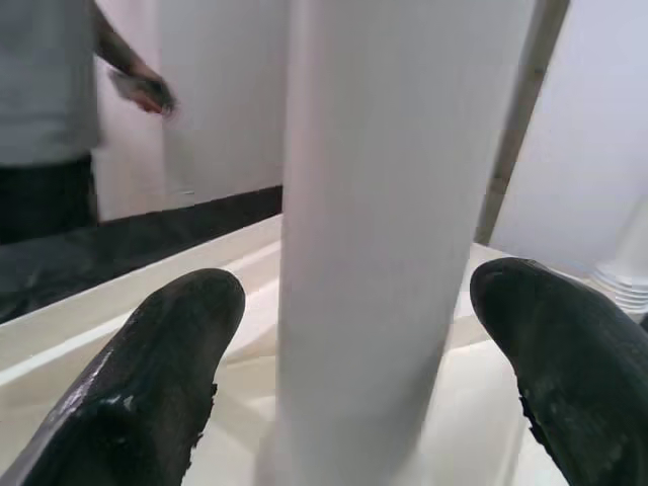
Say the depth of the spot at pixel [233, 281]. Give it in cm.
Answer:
about 8.8 centimeters
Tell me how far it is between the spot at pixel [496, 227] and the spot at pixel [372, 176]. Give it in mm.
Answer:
about 468 millimeters
